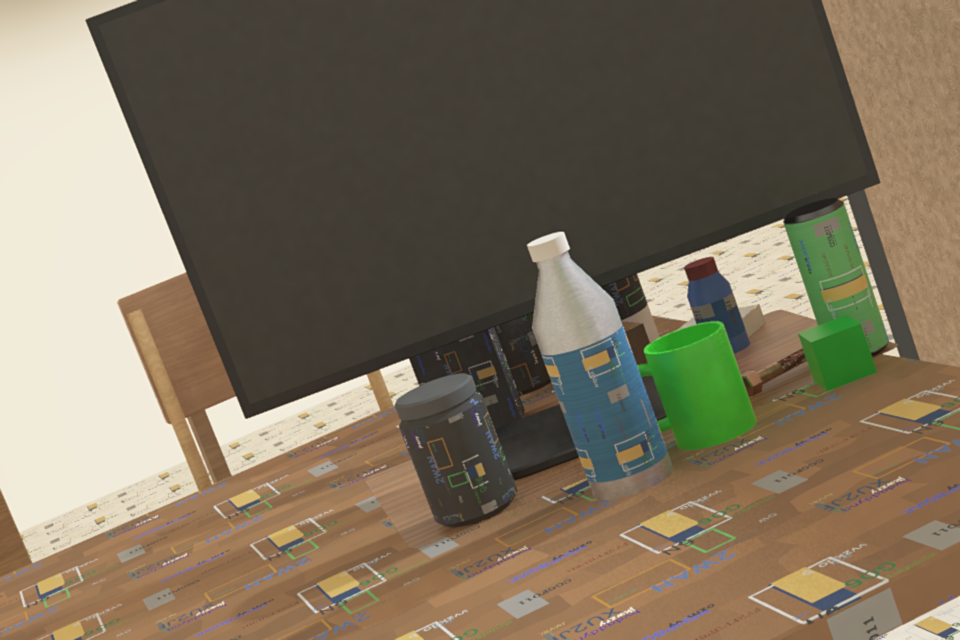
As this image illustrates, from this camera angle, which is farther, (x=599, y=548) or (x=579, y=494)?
(x=579, y=494)

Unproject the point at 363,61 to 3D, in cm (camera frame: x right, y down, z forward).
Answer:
(-10.1, -22.3, 154.1)

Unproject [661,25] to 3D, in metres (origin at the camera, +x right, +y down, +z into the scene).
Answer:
(0.158, -0.256, 1.552)

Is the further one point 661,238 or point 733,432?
point 661,238

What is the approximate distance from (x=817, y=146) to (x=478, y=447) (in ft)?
1.369

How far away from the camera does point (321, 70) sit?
154.0cm

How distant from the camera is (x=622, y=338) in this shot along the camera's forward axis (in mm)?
1373

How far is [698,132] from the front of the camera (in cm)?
156.9

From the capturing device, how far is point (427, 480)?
1454 mm

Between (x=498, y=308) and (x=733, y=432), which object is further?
(x=498, y=308)

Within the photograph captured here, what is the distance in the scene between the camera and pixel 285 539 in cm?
161.6

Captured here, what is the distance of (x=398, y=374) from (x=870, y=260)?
2.611m

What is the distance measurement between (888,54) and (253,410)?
0.867m

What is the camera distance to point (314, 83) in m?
1.541

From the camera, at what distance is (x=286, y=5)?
1.529 meters

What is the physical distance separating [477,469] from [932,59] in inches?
31.36

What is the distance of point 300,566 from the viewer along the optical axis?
151.5 centimetres
